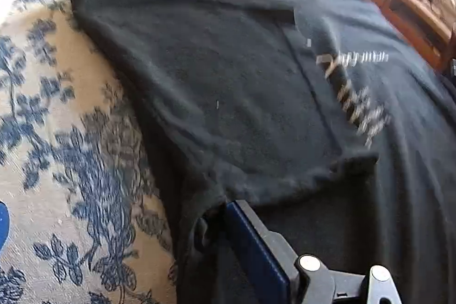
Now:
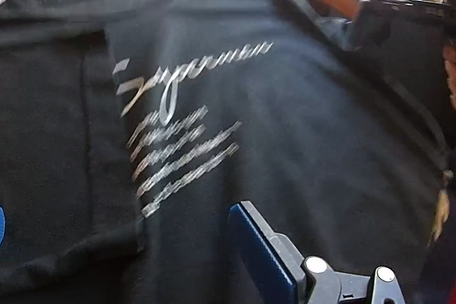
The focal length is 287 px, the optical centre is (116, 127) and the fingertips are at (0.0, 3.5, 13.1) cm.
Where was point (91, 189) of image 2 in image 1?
[327, 124]
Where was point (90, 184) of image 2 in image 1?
[325, 121]
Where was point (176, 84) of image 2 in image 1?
[345, 67]
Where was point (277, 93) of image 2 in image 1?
[399, 91]
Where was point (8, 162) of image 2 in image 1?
[259, 94]
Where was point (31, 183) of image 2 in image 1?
[285, 113]
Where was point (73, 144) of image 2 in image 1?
[302, 90]
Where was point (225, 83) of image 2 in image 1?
[372, 74]
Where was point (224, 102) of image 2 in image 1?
[375, 88]
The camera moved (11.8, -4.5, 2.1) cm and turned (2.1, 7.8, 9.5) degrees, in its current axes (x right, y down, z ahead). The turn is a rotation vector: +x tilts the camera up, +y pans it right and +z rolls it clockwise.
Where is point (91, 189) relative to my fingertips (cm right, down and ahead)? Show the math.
Match in image 1: (327, 124)
Lens distortion: too large to triangulate
Estimated depth: about 13.6 cm
Right of the camera = (x - centre x) * depth / focal length = (91 - 116) * 13.6 / 287 = -1.2 cm
Down from the camera = (y - centre y) * depth / focal length = (189 - 127) * 13.6 / 287 = 2.9 cm
From the fingertips = (right, down, depth) - fingertips = (-1.2, 2.9, 13.6) - (0.0, 3.5, 13.1) = (-1.2, -0.6, 0.5) cm
Between the fingers? maybe
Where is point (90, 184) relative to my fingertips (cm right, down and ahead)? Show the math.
Match in image 1: (325, 121)
Lens distortion: too large to triangulate
Estimated depth: about 13.8 cm
Right of the camera = (x - centre x) * depth / focal length = (90 - 116) * 13.8 / 287 = -1.3 cm
Down from the camera = (y - centre y) * depth / focal length = (184 - 127) * 13.8 / 287 = 2.7 cm
From the fingertips = (right, down, depth) - fingertips = (-1.3, 2.7, 13.8) - (0.0, 3.5, 13.1) = (-1.3, -0.8, 0.7) cm
Between the fingers? maybe
